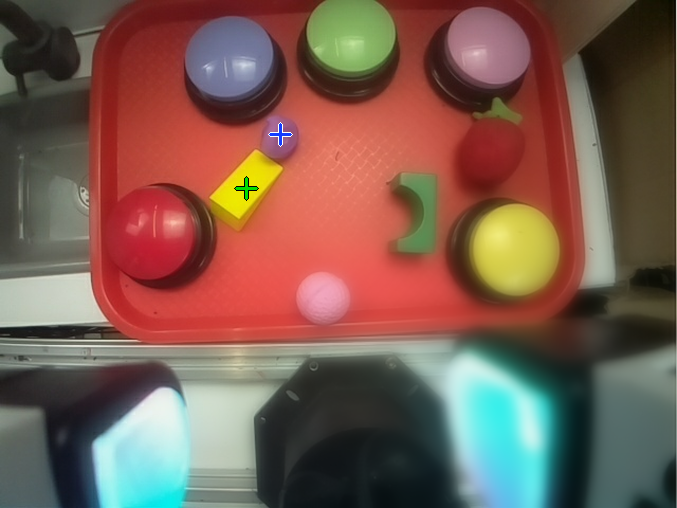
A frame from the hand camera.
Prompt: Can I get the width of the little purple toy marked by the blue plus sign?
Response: 1.1 inches

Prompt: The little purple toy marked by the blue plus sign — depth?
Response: 11.0 inches

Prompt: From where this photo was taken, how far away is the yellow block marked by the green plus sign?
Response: 11.3 inches

